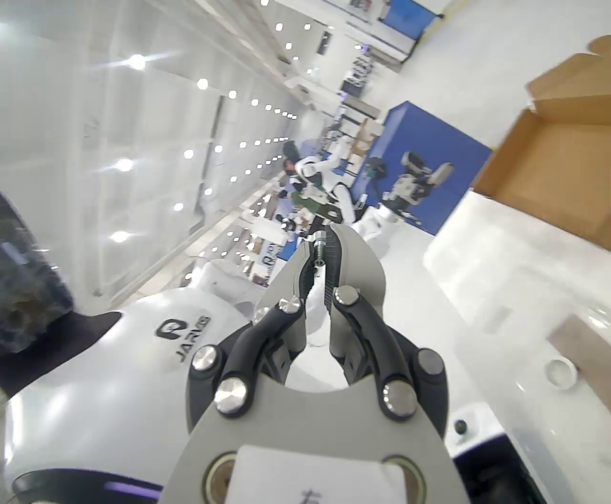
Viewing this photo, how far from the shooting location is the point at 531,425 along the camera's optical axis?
317 millimetres

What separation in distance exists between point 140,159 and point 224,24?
267.6 cm

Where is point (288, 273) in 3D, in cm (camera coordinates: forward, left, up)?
(10.6, 1.0, -1.4)

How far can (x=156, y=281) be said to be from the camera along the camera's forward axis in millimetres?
4705

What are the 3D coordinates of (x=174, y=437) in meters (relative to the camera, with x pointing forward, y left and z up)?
(0.203, 0.132, -0.187)

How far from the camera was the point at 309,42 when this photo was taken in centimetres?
557.2

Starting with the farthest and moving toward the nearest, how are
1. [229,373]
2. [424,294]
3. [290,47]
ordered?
[290,47]
[424,294]
[229,373]

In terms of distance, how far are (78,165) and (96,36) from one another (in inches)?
58.24

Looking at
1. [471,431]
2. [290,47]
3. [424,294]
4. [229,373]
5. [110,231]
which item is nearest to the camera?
[229,373]

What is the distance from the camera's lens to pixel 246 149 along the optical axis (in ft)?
21.787

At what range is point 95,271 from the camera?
3408 millimetres

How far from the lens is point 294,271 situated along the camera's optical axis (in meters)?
0.107

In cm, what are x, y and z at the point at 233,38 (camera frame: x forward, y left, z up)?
(413.0, 152.4, 392.6)

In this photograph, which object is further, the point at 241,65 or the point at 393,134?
the point at 241,65

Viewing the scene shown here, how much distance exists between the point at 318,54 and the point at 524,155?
6.950m

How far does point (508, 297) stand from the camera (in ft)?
1.218

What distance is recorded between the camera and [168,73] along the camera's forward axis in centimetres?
322.6

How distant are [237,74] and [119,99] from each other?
286.9cm

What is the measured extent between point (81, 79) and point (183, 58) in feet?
5.515

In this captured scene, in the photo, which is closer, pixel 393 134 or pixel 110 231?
pixel 393 134

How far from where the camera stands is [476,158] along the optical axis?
1.462 meters

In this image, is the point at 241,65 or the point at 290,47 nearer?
the point at 241,65

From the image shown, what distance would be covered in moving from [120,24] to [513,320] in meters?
4.158
